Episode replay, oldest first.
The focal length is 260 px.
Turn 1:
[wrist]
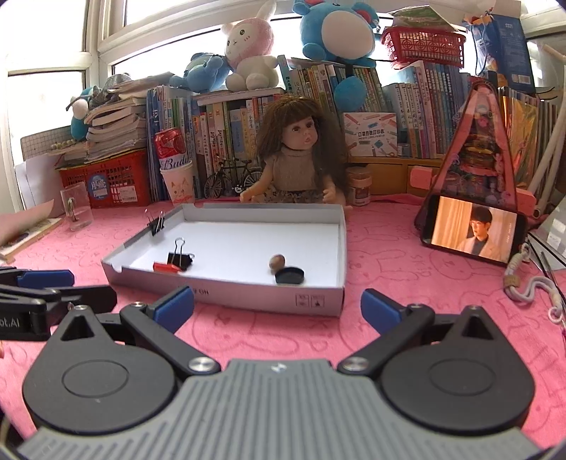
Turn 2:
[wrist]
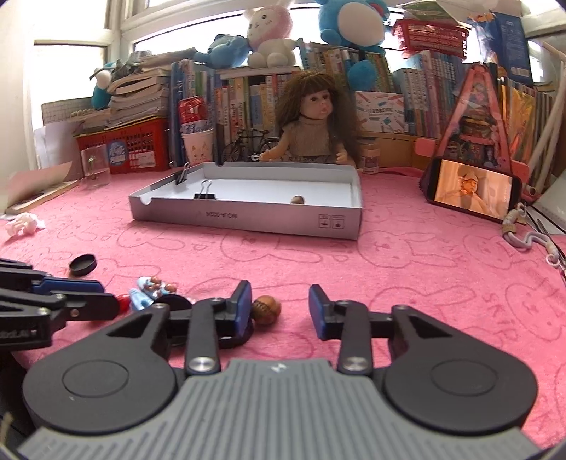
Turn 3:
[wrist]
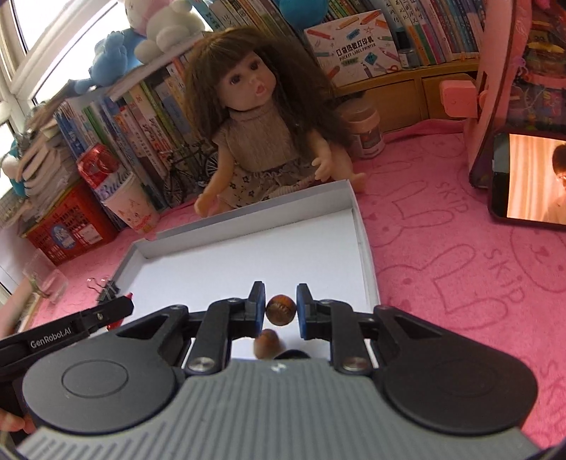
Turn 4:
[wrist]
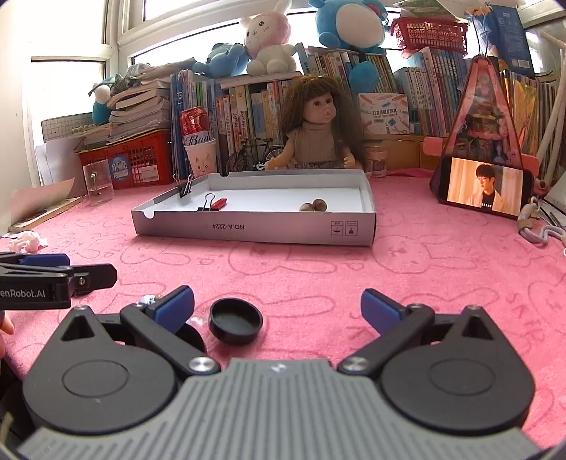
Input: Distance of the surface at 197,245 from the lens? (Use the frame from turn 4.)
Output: Around 281 mm.
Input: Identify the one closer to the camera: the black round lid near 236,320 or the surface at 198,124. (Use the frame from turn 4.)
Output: Should be the black round lid near 236,320.
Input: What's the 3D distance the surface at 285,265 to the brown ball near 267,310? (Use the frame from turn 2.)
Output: That's roughly 76 mm.
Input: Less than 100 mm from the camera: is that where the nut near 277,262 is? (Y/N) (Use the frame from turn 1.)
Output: N
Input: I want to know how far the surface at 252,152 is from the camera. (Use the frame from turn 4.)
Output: I'd estimate 641 mm.
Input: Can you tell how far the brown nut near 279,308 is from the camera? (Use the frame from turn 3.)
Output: Approximately 126 mm.
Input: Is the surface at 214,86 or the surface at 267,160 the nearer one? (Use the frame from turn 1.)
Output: The surface at 267,160, I think.
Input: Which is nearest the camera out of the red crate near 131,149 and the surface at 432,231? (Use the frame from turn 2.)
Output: The closer one is the surface at 432,231.
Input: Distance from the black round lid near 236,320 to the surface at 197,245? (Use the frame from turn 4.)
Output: Roughly 148 mm.
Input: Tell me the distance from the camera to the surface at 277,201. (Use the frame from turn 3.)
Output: About 273 mm from the camera.
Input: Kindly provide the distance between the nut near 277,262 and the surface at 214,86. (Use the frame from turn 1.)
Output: Approximately 535 mm.
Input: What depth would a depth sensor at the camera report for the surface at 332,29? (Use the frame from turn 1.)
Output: Depth: 472 mm.
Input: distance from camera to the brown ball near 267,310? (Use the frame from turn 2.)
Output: Depth: 161 mm.
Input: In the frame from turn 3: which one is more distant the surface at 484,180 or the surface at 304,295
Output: The surface at 484,180 is the more distant one.
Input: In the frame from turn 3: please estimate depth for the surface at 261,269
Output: 247 mm, roughly.
